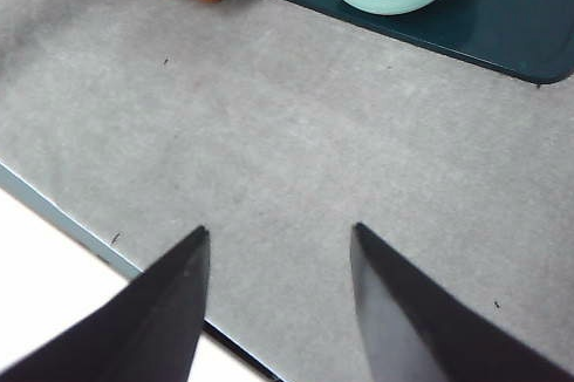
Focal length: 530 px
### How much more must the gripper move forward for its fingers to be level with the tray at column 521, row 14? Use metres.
0.285 m

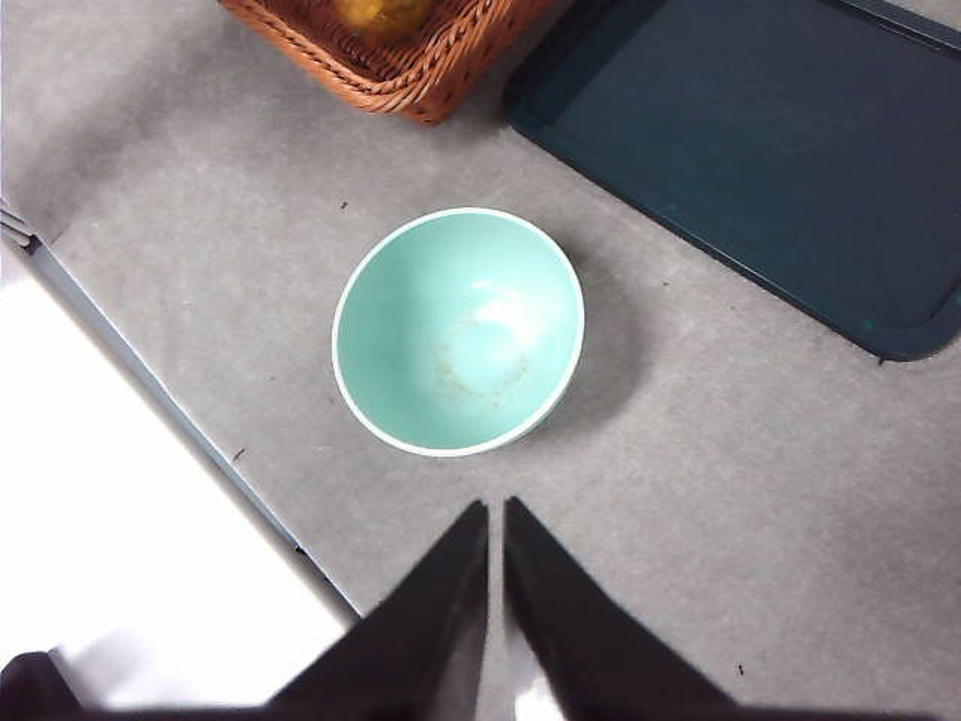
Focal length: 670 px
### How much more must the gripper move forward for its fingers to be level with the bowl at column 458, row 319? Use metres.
0.244 m

